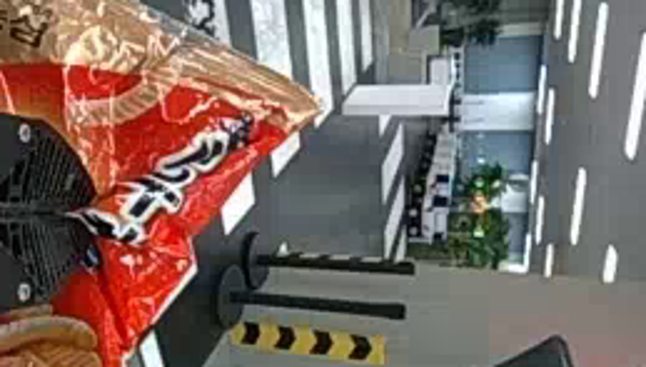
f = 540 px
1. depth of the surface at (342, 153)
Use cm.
504.2 centimeters
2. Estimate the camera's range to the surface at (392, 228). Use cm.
813.1 centimeters
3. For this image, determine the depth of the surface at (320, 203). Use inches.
171.3 inches
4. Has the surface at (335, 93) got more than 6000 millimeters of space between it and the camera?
no
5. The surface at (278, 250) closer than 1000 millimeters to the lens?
no
